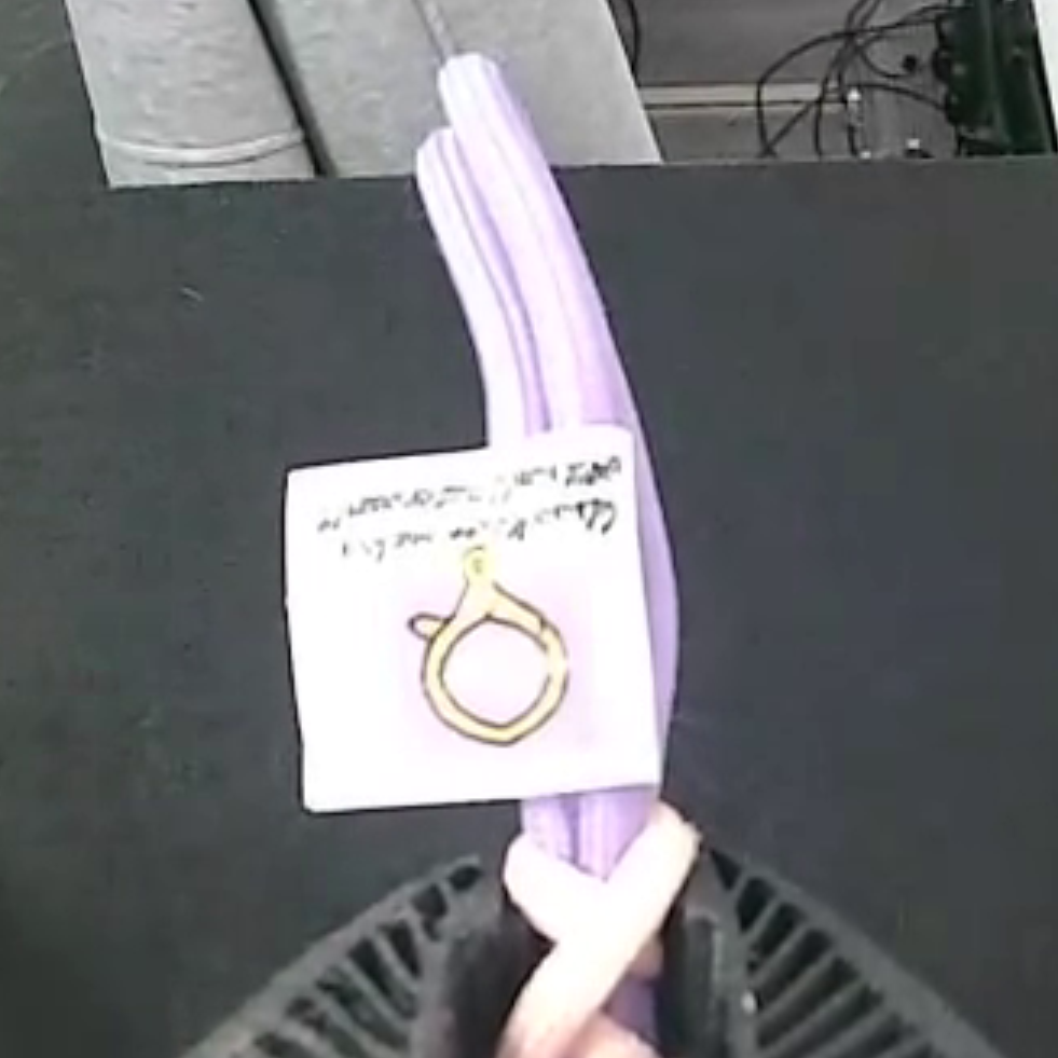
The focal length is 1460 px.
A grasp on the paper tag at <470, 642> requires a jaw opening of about 1.3 in.
